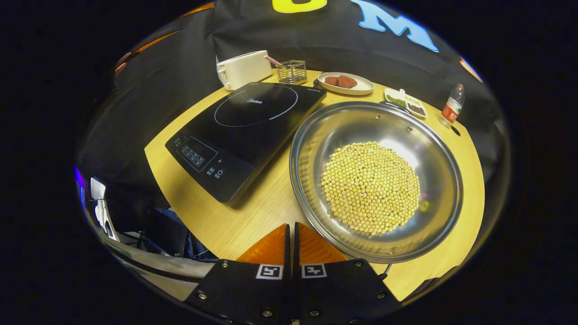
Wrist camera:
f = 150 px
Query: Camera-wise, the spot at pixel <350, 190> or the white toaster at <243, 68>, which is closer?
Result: the spot at pixel <350, 190>
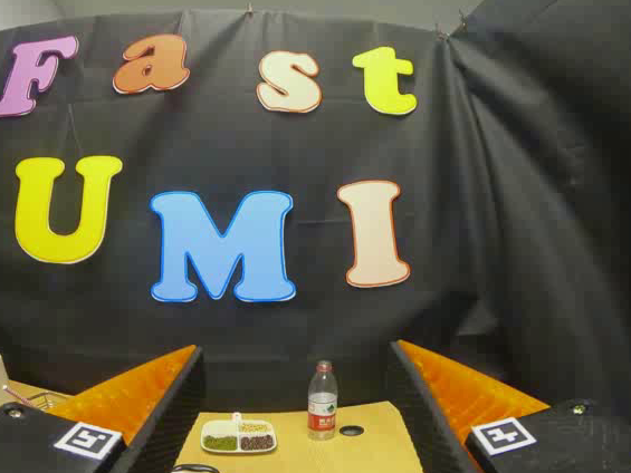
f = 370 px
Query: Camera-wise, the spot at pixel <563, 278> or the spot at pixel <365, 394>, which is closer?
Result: the spot at pixel <563, 278>
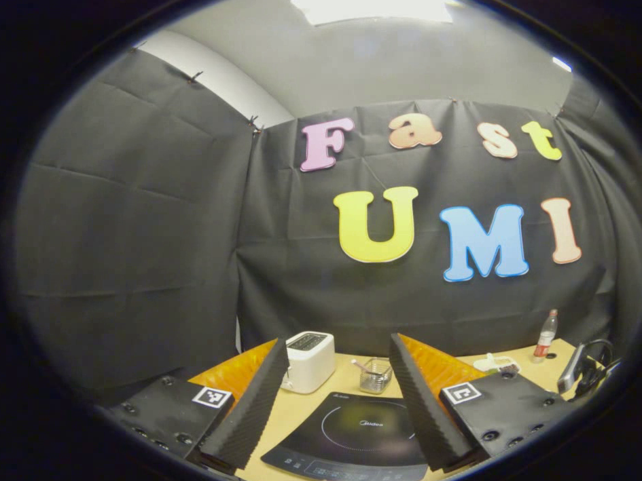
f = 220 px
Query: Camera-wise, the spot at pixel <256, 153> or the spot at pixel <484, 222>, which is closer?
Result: the spot at pixel <484, 222>
